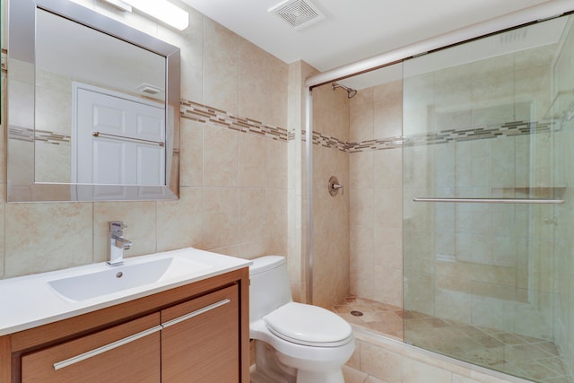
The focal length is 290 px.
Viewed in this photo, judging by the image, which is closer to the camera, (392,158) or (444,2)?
(444,2)

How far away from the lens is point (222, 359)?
1.11m

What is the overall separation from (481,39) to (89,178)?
6.74ft

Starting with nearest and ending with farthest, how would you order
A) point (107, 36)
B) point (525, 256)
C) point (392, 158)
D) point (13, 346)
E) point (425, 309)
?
point (13, 346)
point (107, 36)
point (525, 256)
point (425, 309)
point (392, 158)

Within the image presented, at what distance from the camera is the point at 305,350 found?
53.4 inches

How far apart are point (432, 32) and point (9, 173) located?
2.25 meters

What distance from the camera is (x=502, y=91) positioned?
156 cm

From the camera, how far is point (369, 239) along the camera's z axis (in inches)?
107

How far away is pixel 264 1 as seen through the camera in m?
1.51

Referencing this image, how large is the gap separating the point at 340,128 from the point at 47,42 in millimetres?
2160

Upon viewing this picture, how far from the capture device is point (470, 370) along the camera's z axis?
155 cm

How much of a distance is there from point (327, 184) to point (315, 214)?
34 centimetres

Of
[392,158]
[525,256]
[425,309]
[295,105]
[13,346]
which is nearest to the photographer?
[13,346]

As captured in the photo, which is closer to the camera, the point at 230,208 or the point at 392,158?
the point at 230,208

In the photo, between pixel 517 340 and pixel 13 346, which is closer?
pixel 13 346

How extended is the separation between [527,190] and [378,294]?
158cm

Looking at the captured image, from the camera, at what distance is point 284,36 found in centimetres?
184

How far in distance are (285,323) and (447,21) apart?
1.95m

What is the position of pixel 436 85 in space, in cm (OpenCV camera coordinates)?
(91, -64, 174)

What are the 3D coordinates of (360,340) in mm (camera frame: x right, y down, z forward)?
(486, 977, 1876)

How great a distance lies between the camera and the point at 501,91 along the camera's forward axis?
5.11 ft

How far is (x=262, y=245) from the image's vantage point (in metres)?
1.97

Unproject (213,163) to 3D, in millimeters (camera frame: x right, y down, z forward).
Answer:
(-420, -160, 1644)
